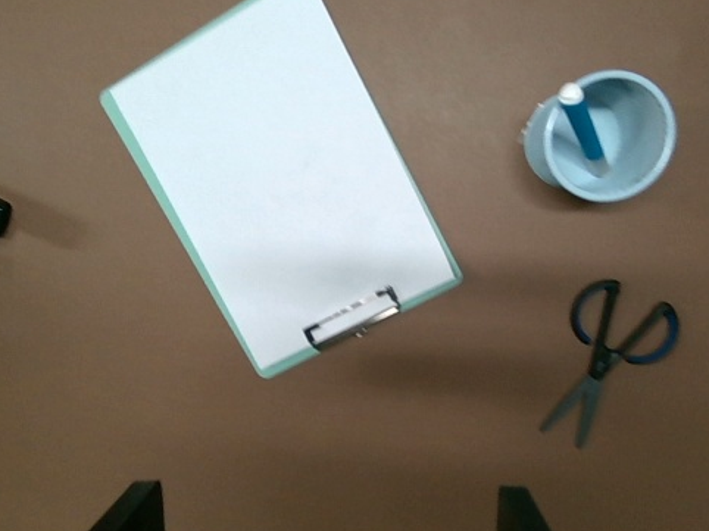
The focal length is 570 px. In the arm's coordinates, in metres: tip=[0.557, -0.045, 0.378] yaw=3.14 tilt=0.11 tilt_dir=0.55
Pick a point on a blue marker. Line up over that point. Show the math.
Blue marker: pixel (569, 94)
Where the gripper would land: (394, 287)
Gap right in the picture: about 0.124 m
Gap up in the picture: about 0.149 m
Picture right, in the arm's axes = (cos(yaw), sin(yaw)) = (cos(3.14), sin(3.14)) = (-1.000, 0.002)
Picture up, in the arm's axes = (-sin(yaw), cos(yaw)) = (-0.002, -1.000)
Move = gap right * picture right + gap up * picture up = 0.124 * (-1.000, 0.002) + 0.149 * (-0.002, -1.000) = (-0.124, -0.149) m
Goal = tip + move = (0.557, -0.045) + (-0.124, -0.149) = (0.433, -0.194) m
Length of the move = sqrt((-0.124)^2 + (-0.149)^2) = 0.194 m
Lined up before the move (within 0.02 m)? 0.194 >= 0.02, so no
